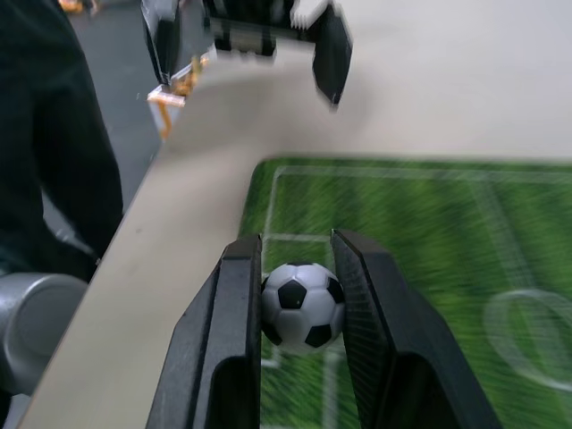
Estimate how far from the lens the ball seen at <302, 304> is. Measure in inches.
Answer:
3.2 inches
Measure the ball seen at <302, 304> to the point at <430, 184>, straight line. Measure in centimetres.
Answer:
14.2 centimetres
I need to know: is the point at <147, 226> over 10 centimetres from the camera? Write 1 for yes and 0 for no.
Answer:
1
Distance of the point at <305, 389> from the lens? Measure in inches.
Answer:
5.0 inches
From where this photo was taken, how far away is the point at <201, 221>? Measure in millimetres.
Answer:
194 millimetres
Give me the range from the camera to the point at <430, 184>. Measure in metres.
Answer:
0.194 metres
